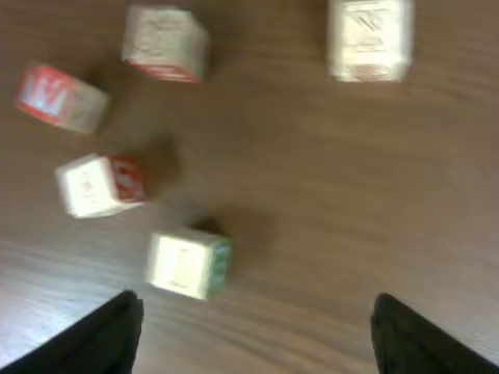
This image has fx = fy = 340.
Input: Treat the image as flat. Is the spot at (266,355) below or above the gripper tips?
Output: below
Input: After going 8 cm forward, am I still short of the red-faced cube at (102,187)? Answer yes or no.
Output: yes
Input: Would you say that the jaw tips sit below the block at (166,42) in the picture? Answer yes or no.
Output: yes
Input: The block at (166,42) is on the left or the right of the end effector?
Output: left
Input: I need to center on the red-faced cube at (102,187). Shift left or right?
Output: left
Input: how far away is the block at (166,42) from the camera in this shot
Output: 18.6 cm
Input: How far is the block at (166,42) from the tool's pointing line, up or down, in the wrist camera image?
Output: up 6.6 cm
